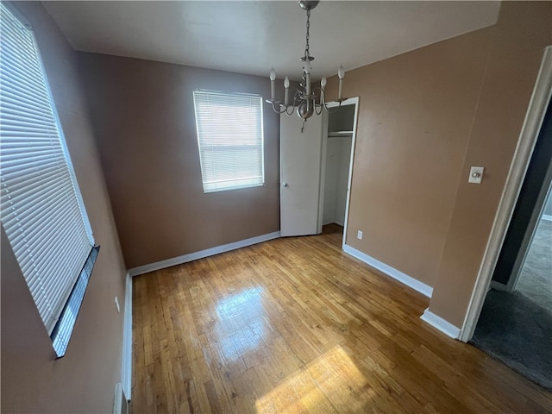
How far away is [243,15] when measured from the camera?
4.92 ft

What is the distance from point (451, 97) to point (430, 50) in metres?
0.47

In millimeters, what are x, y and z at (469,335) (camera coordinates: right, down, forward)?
(1539, 1018, 1729)

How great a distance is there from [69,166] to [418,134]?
280 cm

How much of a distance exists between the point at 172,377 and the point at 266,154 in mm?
2632

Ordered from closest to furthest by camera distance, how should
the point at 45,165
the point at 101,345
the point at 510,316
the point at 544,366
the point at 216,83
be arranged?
the point at 45,165, the point at 101,345, the point at 544,366, the point at 510,316, the point at 216,83

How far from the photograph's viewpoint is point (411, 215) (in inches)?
90.9

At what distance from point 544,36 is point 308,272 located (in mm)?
2531

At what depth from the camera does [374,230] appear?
2725mm

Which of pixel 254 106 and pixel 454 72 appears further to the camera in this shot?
pixel 254 106

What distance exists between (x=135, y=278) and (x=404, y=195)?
3.22 m

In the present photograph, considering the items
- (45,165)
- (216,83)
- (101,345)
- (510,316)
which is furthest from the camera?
(216,83)

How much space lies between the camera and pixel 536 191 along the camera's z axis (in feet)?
6.78

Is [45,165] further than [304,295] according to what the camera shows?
No

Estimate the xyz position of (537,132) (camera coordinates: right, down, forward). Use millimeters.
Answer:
(1533, -437, 1274)

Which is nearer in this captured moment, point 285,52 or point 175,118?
point 285,52

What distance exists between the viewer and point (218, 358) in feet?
5.38

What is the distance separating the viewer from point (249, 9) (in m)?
1.42

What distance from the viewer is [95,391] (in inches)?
39.1

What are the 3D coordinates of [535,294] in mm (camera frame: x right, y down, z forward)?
(2667, 901, 2238)

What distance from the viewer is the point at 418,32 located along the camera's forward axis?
5.64 ft

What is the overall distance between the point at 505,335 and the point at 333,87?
3082 millimetres

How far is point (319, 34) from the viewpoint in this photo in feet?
5.72
